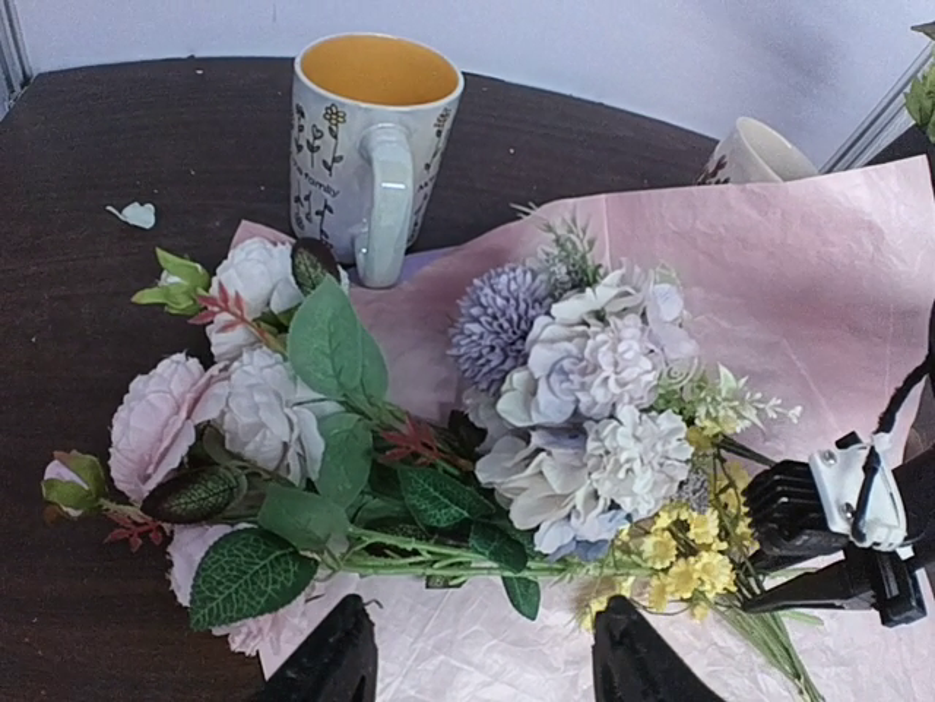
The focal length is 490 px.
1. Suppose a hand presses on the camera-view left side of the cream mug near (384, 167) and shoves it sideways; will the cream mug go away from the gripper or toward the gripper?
toward the gripper
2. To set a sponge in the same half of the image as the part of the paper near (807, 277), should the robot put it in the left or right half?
right
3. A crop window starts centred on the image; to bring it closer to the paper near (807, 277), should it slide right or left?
right
